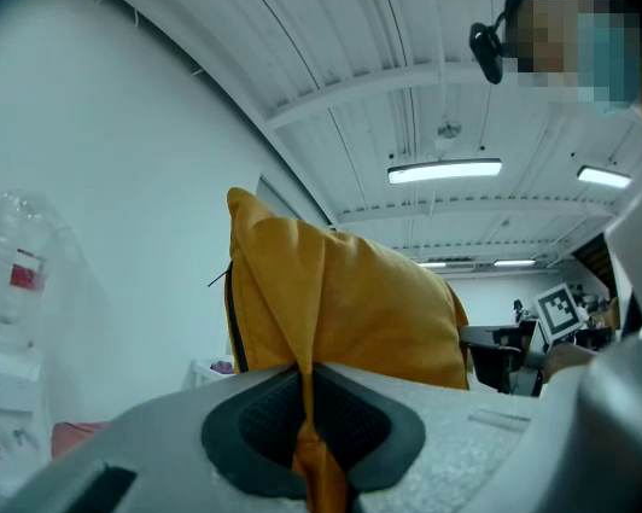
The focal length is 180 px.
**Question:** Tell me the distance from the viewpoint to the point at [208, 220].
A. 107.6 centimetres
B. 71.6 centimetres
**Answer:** A.

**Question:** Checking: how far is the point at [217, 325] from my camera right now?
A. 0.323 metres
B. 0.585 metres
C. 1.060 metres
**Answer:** C.

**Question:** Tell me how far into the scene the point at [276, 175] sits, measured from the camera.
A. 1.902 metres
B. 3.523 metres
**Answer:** A.

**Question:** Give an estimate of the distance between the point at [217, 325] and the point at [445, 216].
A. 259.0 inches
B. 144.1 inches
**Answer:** B.

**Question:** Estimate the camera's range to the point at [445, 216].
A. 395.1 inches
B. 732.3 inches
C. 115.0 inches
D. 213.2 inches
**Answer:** C.

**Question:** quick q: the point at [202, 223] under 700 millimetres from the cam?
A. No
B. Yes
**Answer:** A.

